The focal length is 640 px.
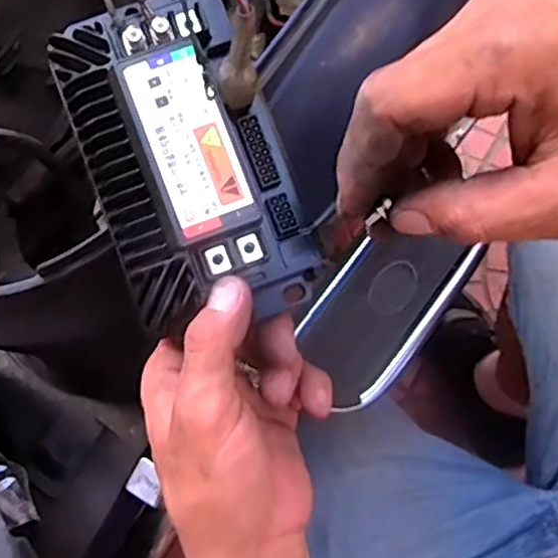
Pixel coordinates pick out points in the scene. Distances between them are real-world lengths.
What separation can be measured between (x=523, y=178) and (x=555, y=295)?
0.291m

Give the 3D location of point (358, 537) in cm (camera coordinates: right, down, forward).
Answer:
(6.8, 22.8, 57.1)

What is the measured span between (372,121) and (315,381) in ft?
0.517

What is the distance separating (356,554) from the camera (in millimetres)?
562

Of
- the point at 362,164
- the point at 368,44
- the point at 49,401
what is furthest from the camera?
the point at 49,401

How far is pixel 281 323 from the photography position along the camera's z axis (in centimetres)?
33.3

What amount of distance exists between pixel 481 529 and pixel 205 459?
0.373m

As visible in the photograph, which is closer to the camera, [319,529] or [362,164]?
[362,164]

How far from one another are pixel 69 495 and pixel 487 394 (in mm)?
557

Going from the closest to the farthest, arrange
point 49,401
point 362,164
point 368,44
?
point 362,164 → point 368,44 → point 49,401

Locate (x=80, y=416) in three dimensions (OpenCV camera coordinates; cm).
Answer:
(-17.3, 12.0, 53.6)

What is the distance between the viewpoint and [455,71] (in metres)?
0.215

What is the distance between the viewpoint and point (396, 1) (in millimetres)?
408

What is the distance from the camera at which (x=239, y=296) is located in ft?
0.967

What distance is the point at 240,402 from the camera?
28.5cm

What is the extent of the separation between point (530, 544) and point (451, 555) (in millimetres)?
63

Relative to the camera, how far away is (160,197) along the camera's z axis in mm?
292

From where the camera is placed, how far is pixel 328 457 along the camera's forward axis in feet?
2.007

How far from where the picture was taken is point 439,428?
0.942 m

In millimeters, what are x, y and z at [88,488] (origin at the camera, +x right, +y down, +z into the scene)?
(-160, 175, 518)

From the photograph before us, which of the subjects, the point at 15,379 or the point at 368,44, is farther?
the point at 15,379

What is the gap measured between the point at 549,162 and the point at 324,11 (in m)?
0.191
